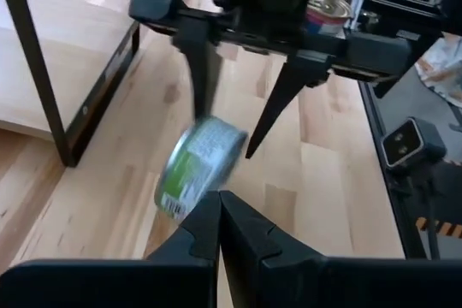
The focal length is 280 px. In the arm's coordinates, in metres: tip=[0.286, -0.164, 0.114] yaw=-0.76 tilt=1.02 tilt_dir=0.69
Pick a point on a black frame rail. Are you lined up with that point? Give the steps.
Black frame rail: at (71, 137)
Going straight down, the gripper lands at: (180, 282)
Offset right in the picture ≈ -0.097 m
Offset up in the picture ≈ 0.097 m
Picture right, in the arm's axes = (cos(yaw), sin(yaw)) = (cos(-0.76), sin(-0.76)) = (0.725, -0.689)
Picture up, in the arm's axes = (-sin(yaw), cos(yaw)) = (0.689, 0.725)
Move = offset right × picture right + offset up × picture up = -0.097 × (0.725, -0.689) + 0.097 × (0.689, 0.725) = (-0.003, 0.137) m
New position = tip + move = (0.286, -0.164) + (-0.003, 0.137) = (0.283, -0.027) m
Distance to move = √((-0.003)² + 0.137²) = 0.137 m
Lined up (within 0.02 m)? 0.137 ≥ 0.02, so no
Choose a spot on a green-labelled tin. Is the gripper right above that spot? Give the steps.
Green-labelled tin: at (206, 152)
Going straight down, the gripper lands at: (180, 282)
Offset right in the picture ≈ 0.003 m
Offset up in the picture ≈ 0.057 m
Picture right, in the arm's axes = (cos(yaw), sin(yaw)) = (cos(-0.76), sin(-0.76)) = (0.725, -0.689)
Picture up, in the arm's axes = (-sin(yaw), cos(yaw)) = (0.689, 0.725)
Move = offset right × picture right + offset up × picture up = 0.003 × (0.725, -0.689) + 0.057 × (0.689, 0.725) = (0.041, 0.039) m
New position = tip + move = (0.286, -0.164) + (0.041, 0.039) = (0.327, -0.125) m
Distance to move = √(0.041² + 0.039²) = 0.057 m
Lined up (within 0.02 m)? 0.057 ≥ 0.02, so no
